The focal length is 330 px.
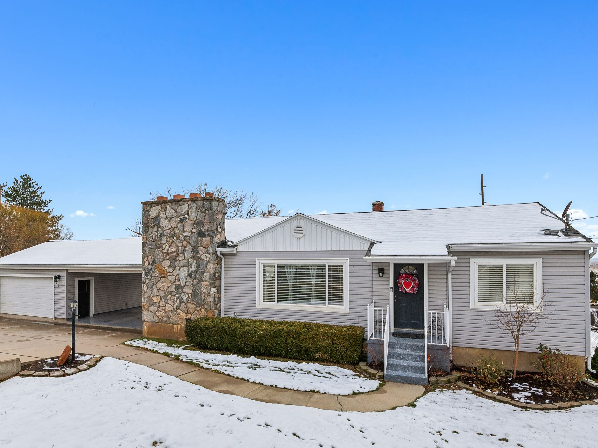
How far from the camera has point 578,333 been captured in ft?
24.1

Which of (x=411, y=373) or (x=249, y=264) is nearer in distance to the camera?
(x=411, y=373)

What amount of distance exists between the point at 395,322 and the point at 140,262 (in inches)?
368

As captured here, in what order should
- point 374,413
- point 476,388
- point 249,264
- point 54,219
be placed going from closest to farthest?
point 374,413
point 476,388
point 249,264
point 54,219

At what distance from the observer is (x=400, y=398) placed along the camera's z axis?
6.04 metres

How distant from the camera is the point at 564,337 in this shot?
7408mm

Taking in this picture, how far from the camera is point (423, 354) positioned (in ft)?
24.3

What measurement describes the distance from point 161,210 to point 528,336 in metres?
10.7

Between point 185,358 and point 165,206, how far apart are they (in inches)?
194

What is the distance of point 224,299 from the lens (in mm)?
10179

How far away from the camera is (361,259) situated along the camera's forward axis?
8857 millimetres

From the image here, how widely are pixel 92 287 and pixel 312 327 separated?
39.7 feet

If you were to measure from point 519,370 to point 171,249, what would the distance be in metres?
9.95

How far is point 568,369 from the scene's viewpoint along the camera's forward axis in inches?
262

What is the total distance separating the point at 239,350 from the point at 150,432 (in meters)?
4.34

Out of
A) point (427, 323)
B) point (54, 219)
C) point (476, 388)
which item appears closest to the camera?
point (476, 388)

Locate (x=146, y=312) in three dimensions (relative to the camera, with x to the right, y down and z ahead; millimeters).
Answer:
(-5059, 2928, 10673)

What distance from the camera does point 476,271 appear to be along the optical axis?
8.05m

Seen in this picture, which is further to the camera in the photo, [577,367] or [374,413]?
[577,367]

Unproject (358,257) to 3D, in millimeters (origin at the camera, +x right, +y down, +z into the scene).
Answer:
(1605, 934, 8895)

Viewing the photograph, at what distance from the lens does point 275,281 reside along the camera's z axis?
9699mm

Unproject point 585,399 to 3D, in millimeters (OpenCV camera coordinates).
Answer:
(5437, 3334, 6261)

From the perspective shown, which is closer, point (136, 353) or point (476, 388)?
point (476, 388)
